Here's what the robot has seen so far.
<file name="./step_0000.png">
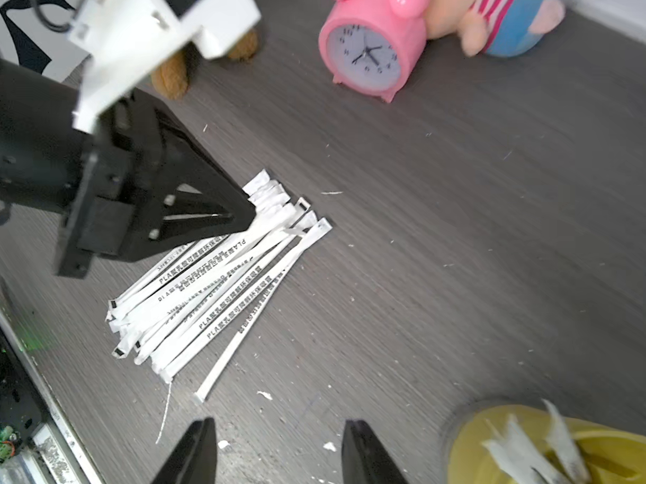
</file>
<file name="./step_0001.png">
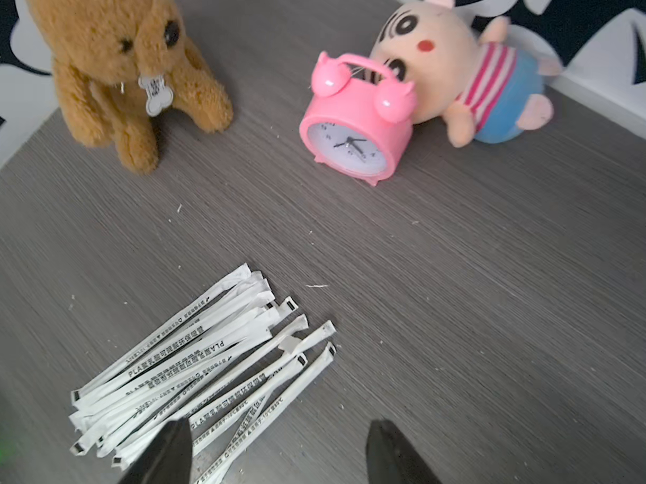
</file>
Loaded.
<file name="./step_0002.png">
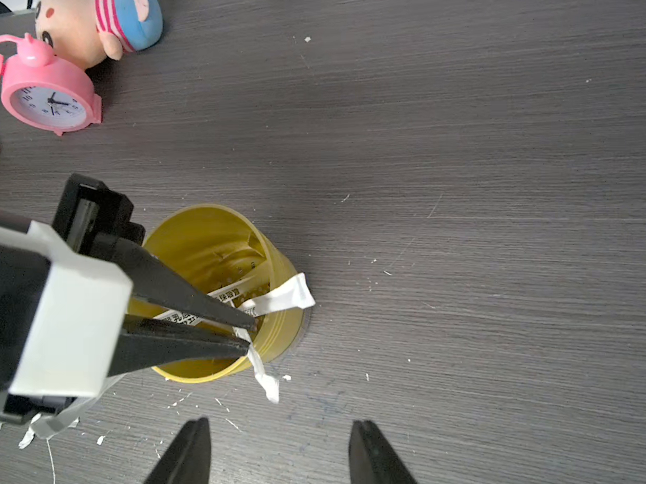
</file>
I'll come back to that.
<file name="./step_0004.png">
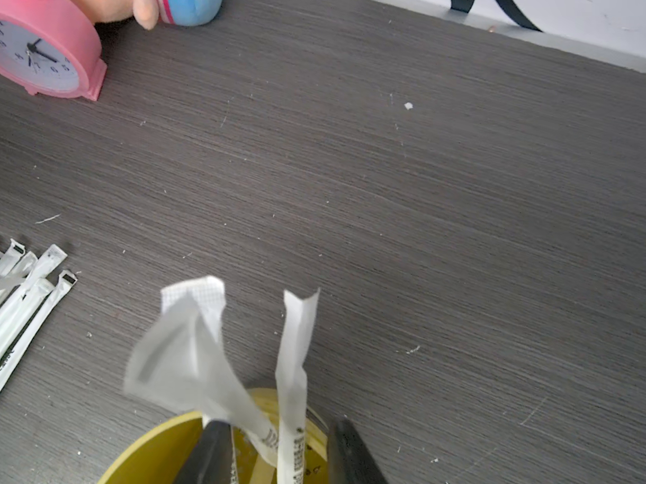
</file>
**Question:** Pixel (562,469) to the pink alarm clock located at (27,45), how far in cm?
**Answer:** roughly 52.8 centimeters

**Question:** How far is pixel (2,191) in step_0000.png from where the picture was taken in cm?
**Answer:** roughly 14.1 centimeters

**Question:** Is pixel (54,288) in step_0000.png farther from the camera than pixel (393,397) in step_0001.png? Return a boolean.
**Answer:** true

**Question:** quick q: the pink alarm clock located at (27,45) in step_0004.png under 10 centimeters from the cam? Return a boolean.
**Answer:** false

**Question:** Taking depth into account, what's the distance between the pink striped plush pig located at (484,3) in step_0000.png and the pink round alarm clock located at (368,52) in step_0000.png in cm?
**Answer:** roughly 11.6 centimeters

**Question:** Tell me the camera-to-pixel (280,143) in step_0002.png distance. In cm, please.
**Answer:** roughly 43.1 centimeters

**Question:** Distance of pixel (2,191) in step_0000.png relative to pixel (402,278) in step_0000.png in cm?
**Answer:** roughly 32.4 centimeters

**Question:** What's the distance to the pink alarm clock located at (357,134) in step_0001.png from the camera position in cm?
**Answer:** roughly 33.8 centimeters

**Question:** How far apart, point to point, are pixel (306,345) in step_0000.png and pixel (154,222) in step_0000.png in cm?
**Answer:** roughly 22.9 centimeters

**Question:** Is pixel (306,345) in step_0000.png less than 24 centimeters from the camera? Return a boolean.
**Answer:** false

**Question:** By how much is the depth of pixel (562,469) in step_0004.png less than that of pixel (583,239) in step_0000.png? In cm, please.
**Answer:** 9.1 centimeters

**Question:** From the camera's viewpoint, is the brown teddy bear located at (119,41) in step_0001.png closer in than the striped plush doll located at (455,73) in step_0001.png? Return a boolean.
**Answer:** true

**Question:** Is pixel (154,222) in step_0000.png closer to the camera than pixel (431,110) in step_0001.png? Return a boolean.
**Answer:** true

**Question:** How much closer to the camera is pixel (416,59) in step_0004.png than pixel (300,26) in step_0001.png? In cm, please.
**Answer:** 9.4 centimeters

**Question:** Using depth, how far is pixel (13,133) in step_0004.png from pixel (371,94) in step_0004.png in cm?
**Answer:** roughly 36.1 centimeters

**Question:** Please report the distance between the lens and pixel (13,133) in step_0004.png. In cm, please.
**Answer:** roughly 32.5 centimeters

